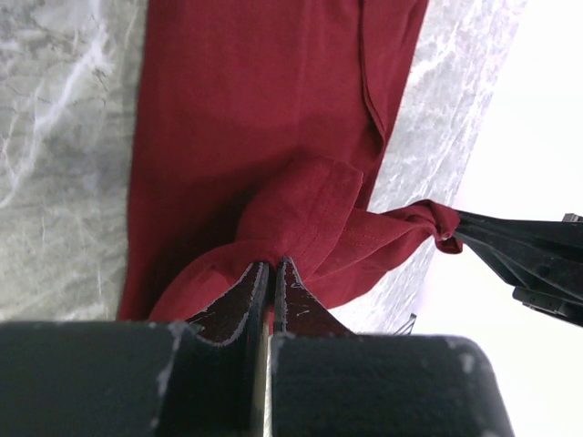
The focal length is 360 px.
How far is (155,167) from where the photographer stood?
0.186 metres

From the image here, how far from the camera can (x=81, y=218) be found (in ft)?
0.563

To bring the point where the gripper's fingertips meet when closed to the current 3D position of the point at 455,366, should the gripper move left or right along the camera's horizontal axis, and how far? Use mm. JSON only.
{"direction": "right", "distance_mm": 21}

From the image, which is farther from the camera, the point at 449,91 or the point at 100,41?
the point at 449,91

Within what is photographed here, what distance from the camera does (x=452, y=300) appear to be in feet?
2.402

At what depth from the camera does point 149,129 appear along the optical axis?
0.579 feet

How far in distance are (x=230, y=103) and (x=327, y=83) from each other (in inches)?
3.42

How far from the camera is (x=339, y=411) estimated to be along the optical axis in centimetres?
2.9

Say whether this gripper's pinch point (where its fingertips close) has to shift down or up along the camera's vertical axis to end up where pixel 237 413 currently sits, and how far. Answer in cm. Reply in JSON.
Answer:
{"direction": "down", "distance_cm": 1.8}

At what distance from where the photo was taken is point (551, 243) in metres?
0.227

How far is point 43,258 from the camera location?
166 mm

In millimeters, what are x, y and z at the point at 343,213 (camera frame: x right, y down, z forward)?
(30, -4, 201)

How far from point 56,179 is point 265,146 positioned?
0.119 m

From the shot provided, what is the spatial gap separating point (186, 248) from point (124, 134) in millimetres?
79

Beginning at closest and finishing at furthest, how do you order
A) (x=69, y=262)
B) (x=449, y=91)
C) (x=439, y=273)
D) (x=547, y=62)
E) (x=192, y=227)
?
(x=69, y=262) < (x=192, y=227) < (x=449, y=91) < (x=547, y=62) < (x=439, y=273)

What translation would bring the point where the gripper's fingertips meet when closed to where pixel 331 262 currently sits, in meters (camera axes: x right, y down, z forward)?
(0.031, 0.008, 0.067)

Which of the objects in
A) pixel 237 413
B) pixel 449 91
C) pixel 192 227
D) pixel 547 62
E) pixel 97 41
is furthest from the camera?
pixel 547 62

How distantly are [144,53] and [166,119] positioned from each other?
0.031m

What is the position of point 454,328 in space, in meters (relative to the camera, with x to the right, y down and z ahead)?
(0.343, 0.225, 0.742)

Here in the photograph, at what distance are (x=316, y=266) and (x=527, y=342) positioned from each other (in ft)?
2.151

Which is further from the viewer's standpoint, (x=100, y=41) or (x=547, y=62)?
(x=547, y=62)

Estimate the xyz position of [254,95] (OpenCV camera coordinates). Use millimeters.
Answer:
(-21, -74, 211)

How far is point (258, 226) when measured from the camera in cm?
18.1

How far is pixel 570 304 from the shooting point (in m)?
0.234

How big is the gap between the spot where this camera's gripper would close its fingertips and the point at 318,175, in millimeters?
74

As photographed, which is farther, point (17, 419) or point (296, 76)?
point (296, 76)

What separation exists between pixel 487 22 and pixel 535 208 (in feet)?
1.063
